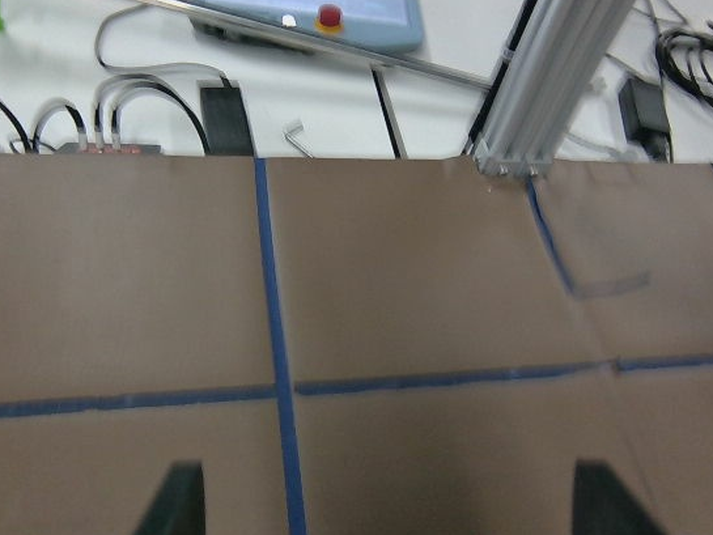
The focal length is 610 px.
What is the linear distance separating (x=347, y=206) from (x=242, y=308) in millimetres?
134

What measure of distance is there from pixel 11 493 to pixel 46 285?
14.3cm

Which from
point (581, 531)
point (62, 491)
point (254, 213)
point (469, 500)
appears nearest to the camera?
point (581, 531)

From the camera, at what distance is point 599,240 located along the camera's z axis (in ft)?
1.792

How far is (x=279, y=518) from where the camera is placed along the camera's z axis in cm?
36.1

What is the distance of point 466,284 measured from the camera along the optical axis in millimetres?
489

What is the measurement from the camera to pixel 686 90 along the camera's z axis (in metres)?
0.870

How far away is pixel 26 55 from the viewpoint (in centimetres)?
65.8

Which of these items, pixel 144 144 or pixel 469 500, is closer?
pixel 469 500

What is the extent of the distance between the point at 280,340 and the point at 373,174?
189mm

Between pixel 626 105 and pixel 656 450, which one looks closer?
pixel 656 450

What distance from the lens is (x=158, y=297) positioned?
1.420ft

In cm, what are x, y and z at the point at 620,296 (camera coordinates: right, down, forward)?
(22.1, 2.4, 51.2)

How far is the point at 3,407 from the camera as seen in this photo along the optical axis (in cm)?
37.0

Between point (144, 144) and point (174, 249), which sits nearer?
point (174, 249)

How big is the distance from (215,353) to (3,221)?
0.633 ft

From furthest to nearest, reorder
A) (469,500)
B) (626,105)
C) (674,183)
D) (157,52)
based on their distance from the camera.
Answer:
(626,105) > (157,52) > (674,183) > (469,500)

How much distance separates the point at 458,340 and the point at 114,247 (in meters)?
0.266

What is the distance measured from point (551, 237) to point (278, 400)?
0.285m

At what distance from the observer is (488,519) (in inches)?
15.06

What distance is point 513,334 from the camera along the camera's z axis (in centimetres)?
47.0

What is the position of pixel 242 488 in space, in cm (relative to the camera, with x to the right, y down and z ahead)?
(-6.9, 13.3, 36.7)

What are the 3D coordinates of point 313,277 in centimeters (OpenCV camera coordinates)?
(-3.3, 0.8, 46.7)
